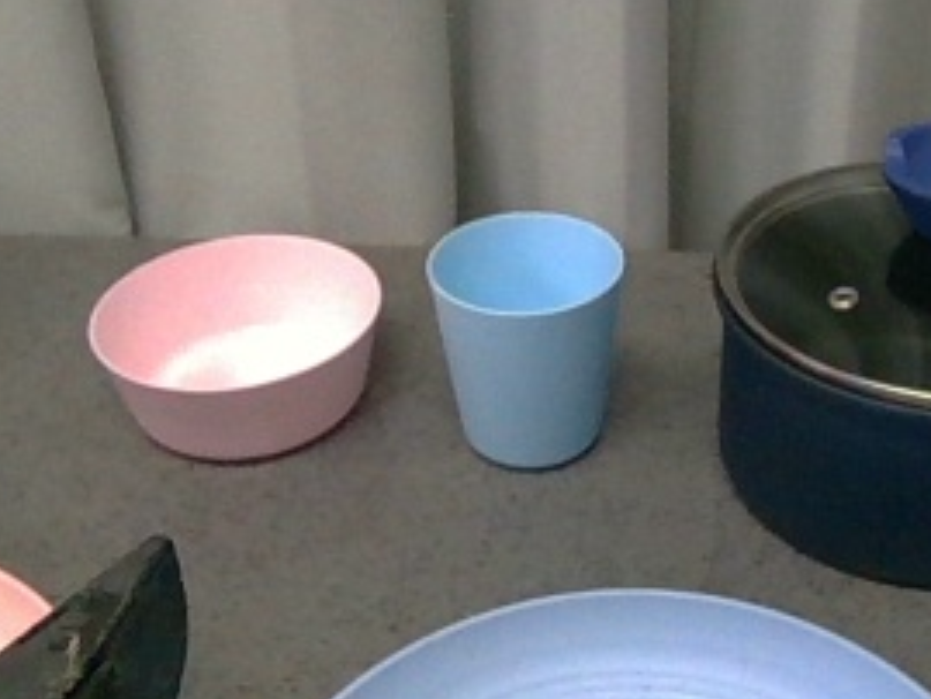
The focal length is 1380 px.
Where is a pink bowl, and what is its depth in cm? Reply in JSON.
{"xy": [230, 344], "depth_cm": 62.4}
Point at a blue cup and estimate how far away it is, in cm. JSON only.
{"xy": [527, 285], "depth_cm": 58.4}
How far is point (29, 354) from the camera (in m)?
0.634
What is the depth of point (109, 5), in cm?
67.3
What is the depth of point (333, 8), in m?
0.646
